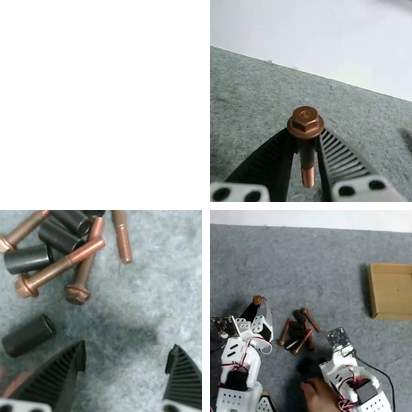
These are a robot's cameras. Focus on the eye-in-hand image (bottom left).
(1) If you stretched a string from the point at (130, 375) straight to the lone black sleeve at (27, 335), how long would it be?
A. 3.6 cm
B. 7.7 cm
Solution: B
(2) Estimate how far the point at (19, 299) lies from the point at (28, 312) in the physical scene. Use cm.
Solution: 1.3 cm.
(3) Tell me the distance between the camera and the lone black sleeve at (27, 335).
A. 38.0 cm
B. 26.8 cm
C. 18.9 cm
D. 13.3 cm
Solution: D
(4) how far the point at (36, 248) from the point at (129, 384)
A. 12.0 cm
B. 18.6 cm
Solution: A
